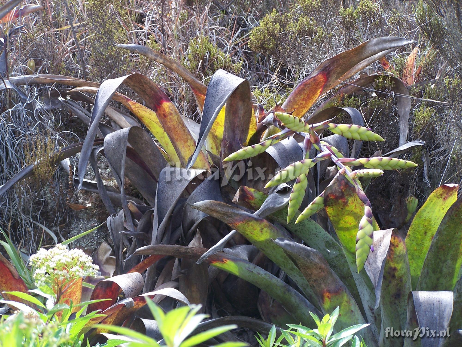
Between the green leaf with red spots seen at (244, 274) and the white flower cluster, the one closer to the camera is the white flower cluster.
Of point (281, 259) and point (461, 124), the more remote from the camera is point (461, 124).
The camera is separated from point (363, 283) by 44.5 in.
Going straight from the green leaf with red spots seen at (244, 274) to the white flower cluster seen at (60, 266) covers 14.4 in.
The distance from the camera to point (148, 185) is 59.2 in.
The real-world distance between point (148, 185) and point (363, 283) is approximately 23.8 in.
